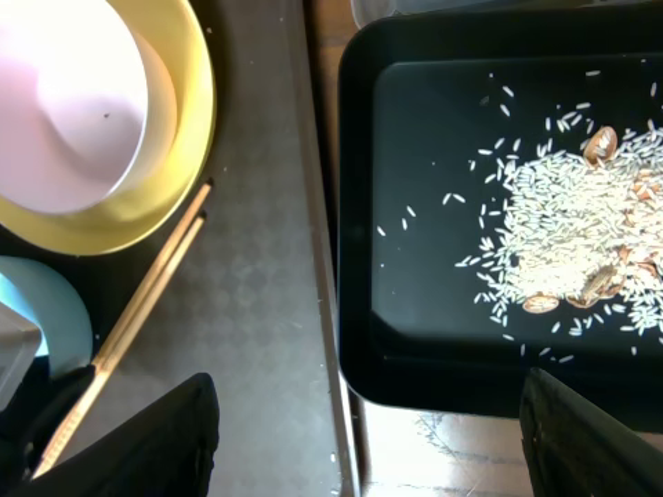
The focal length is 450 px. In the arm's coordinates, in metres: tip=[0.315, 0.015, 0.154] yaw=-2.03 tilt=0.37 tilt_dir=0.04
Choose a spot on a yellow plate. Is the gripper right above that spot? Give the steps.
Yellow plate: pixel (95, 232)
Where the gripper would land: (414, 278)
Offset right in the image ≈ -0.199 m
Offset up in the image ≈ 0.023 m
Image right, in the arm's axes = (cos(yaw), sin(yaw)) = (cos(-2.03), sin(-2.03)) = (-0.443, -0.896)
Image up, in the arm's axes = (-sin(yaw), cos(yaw)) = (0.896, -0.443)
Move = offset right * image right + offset up * image up = -0.199 * (-0.443, -0.896) + 0.023 * (0.896, -0.443) = (0.109, 0.168) m
New position = tip + move = (0.315, 0.015) + (0.109, 0.168) = (0.424, 0.183) m
Distance to move = sqrt(0.109^2 + 0.168^2) = 0.200 m
Lined up (within 0.02 m)? 0.200 >= 0.02, so no
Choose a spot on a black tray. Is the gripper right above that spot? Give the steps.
Black tray: pixel (427, 356)
Where the gripper would land: (414, 278)
Offset right in the image ≈ 0.009 m
Offset up in the image ≈ -0.047 m
Image right, in the arm's axes = (cos(yaw), sin(yaw)) = (cos(-2.03), sin(-2.03)) = (-0.443, -0.896)
Image up, in the arm's axes = (-sin(yaw), cos(yaw)) = (0.896, -0.443)
Move = offset right * image right + offset up * image up = 0.009 * (-0.443, -0.896) + (-0.047) * (0.896, -0.443) = (-0.046, 0.013) m
New position = tip + move = (0.315, 0.015) + (-0.046, 0.013) = (0.269, 0.028) m
Distance to move = sqrt((-0.046)^2 + 0.013^2) = 0.048 m
Lined up (within 0.02 m)? 0.048 >= 0.02, so no
